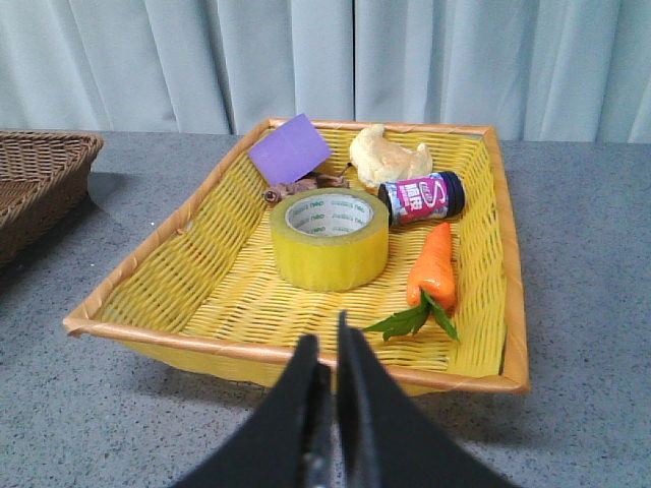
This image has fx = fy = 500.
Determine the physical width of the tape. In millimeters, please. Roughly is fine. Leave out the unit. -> 104
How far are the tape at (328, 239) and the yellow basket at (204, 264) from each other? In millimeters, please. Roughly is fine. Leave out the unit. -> 120
